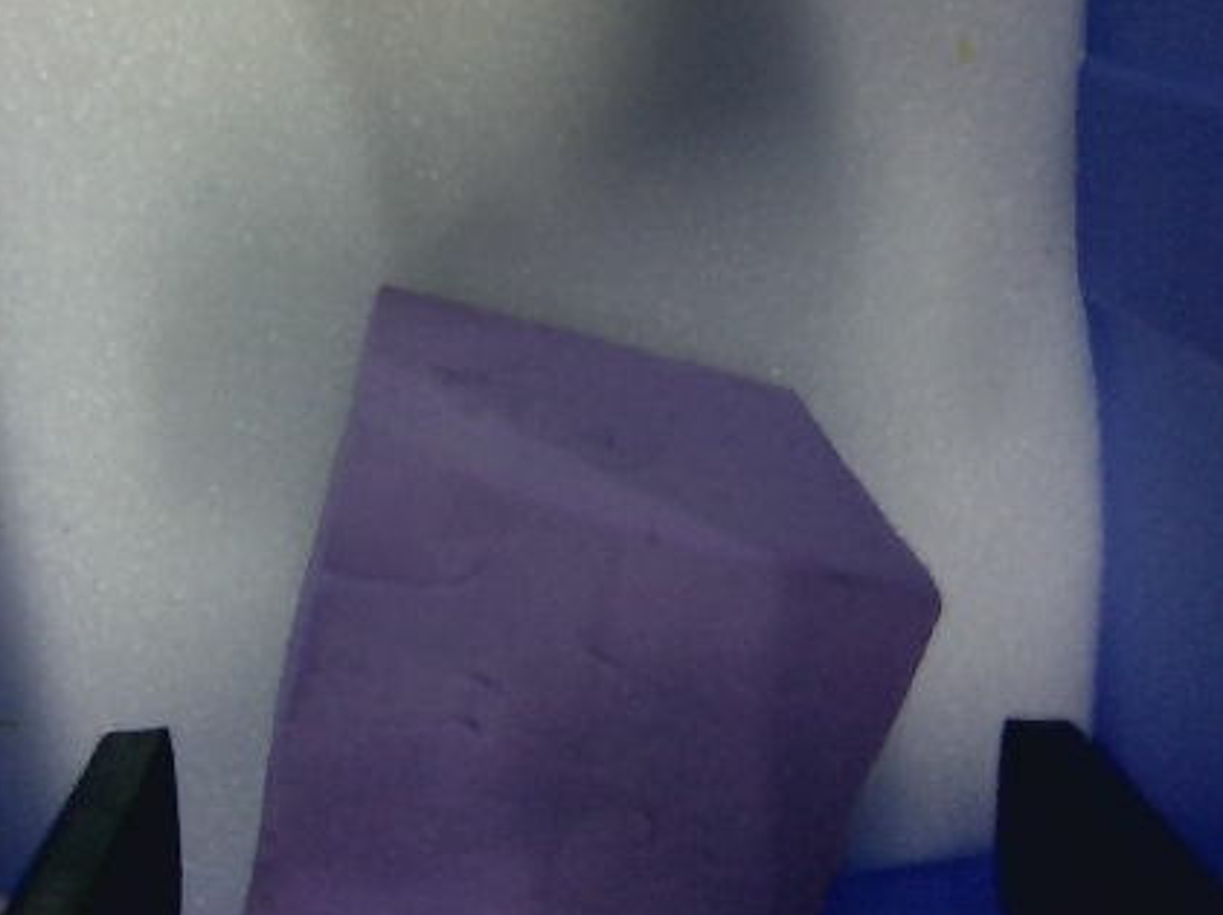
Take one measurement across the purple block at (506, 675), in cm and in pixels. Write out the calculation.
Actual size ≈ 6.0 cm
Edges: (297, 623), (869, 766)
Size in the image = √((869 − 297)² + (766 − 623)²) = 590 px
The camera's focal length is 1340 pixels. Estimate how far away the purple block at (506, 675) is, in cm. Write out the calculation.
Depth = focal length × actual size ÷ size in the image = 1340 × 6.0 ÷ 590 = 13.6 cm
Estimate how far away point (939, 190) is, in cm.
18.1
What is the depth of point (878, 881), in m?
0.211
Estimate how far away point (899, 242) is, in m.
0.182
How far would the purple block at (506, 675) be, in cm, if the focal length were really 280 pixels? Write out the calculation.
Depth = focal length × actual size ÷ size in the image = 280 × 6.0 ÷ 590 = 2.8 cm
